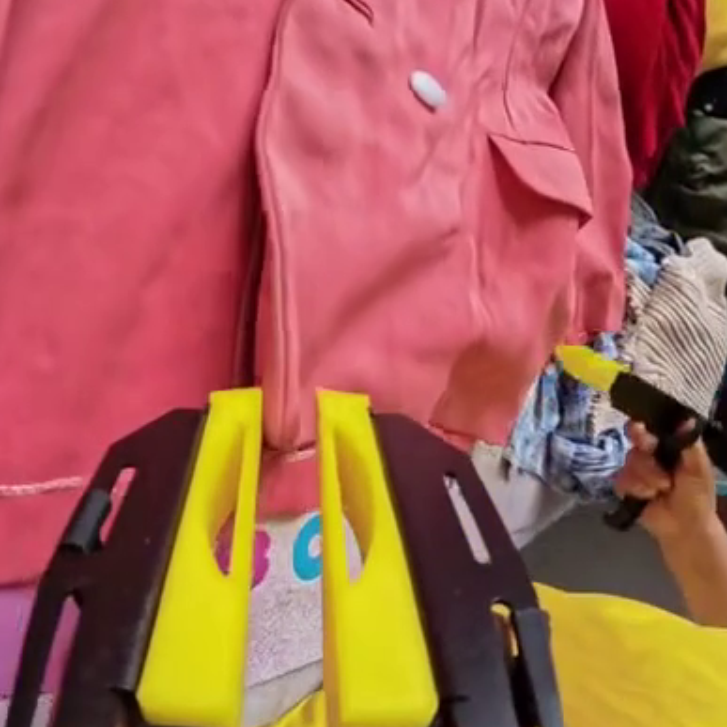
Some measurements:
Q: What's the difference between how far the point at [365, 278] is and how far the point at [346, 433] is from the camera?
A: That's about 14.7 cm.
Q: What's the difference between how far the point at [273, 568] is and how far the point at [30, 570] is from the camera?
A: That's about 11.1 cm.
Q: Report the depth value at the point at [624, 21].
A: It's 52.8 cm away.
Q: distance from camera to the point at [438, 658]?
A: About 6.7 cm.
